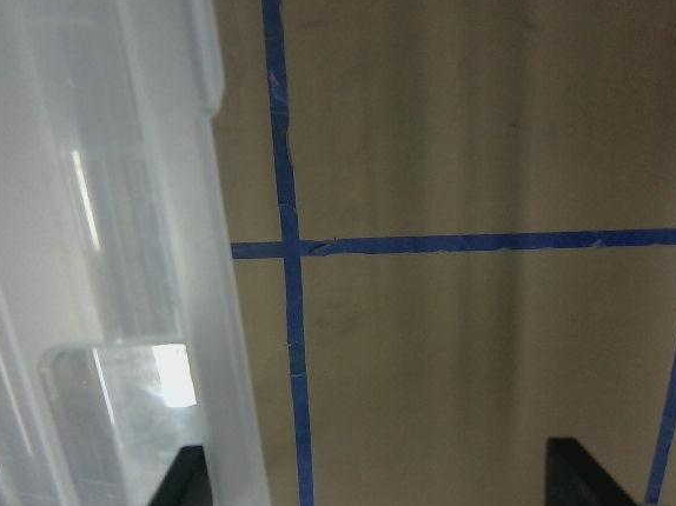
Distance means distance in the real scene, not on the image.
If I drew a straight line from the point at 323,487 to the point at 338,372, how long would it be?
About 9.2 cm
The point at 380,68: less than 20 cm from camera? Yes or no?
No
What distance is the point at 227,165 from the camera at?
About 30.2 cm
